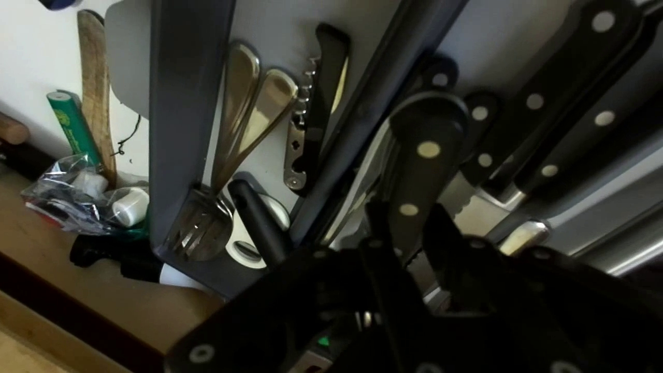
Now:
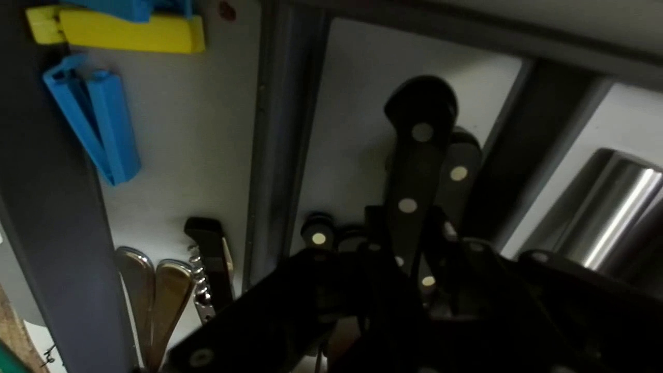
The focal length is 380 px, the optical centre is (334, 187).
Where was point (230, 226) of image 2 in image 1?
[358, 47]
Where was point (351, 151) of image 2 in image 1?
out of view
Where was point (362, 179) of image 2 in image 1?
[529, 29]
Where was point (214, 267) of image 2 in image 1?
[323, 91]
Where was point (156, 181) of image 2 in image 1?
out of view
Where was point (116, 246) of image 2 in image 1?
[232, 38]
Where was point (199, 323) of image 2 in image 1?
[282, 151]
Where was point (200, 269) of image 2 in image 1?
[308, 87]
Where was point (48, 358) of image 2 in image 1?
[120, 149]
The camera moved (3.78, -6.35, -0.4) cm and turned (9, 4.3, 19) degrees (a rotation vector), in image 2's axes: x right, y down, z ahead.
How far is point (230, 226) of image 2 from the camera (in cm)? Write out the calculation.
In image 1: (358, 47)
Lens distortion: small
With the camera's turn undone = (358, 47) rotated by (-9, -4.3, -19) degrees = (294, 115)
Disparity in y = 115 − 226 = -111 px
Pixels from centre = 115 − 187 = -72 px
Depth = (focal length × move down − pixels from centre × move ahead) ÷ disparity = (380 × (-6.35) − (-72) × (-0.4)) ÷ (-111) = (-2413 − 28.8) ÷ (-111) = -2441.8 ÷ (-111) = 22.0 cm
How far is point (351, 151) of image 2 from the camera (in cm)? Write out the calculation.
In image 1: out of view, so can't triangulate
Depth ≈ 18.6 cm
